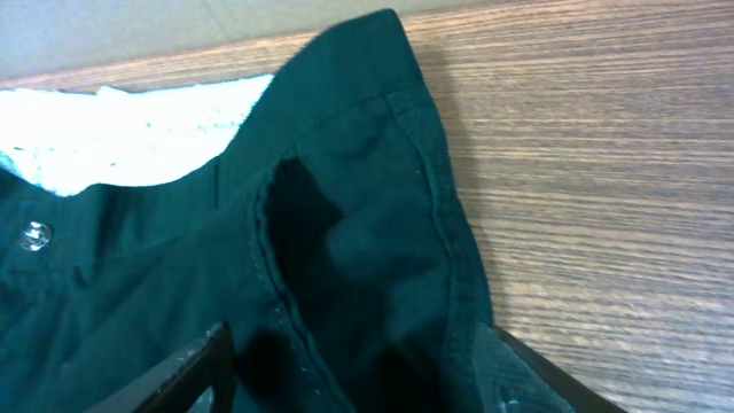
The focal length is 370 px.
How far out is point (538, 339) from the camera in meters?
0.121

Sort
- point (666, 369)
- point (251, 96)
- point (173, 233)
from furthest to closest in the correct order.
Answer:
1. point (251, 96)
2. point (173, 233)
3. point (666, 369)

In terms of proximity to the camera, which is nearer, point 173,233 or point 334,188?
point 334,188

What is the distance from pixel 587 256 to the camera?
12.7 centimetres

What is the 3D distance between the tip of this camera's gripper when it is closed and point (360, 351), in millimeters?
32

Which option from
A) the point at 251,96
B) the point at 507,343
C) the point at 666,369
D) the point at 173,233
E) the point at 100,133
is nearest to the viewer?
the point at 507,343

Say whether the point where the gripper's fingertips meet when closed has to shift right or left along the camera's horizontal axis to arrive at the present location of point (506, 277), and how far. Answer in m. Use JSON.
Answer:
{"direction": "right", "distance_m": 0.051}

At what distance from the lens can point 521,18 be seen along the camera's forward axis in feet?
0.575

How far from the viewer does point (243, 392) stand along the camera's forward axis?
131 mm

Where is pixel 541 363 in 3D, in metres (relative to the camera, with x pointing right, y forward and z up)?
(0.034, 0.071, -0.030)

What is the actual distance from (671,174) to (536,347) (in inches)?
3.08

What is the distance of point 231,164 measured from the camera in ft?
0.576

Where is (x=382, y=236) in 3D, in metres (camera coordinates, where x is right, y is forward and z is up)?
(0.007, 0.136, -0.012)

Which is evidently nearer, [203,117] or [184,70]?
[203,117]

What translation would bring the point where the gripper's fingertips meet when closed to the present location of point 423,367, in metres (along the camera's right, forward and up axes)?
(0.020, 0.026, -0.018)

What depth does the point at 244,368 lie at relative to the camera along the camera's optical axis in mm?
132

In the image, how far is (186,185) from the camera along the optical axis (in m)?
0.186

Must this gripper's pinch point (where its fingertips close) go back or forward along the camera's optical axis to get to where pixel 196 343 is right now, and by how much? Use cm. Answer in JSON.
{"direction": "back", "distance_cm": 1.7}

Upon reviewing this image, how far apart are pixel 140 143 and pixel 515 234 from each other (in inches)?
8.13

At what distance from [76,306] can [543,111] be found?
0.224 metres

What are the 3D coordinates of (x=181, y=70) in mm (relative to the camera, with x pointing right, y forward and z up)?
(-114, 231, 84)

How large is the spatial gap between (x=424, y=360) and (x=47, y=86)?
1.056ft

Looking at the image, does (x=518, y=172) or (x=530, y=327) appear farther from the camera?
(x=518, y=172)

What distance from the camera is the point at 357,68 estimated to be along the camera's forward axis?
150 mm

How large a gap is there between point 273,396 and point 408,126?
10.8cm

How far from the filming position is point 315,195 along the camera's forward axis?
0.481 feet

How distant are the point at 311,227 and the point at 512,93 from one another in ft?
0.339
